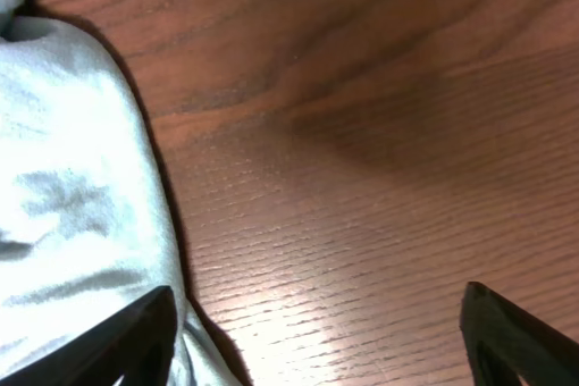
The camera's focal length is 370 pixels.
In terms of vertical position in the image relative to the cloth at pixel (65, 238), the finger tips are further down.
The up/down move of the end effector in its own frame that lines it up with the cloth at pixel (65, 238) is 2.9 centimetres down.
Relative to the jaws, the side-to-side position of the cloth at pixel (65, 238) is 12.2 centimetres left.
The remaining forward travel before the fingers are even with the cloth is 7.7 centimetres.
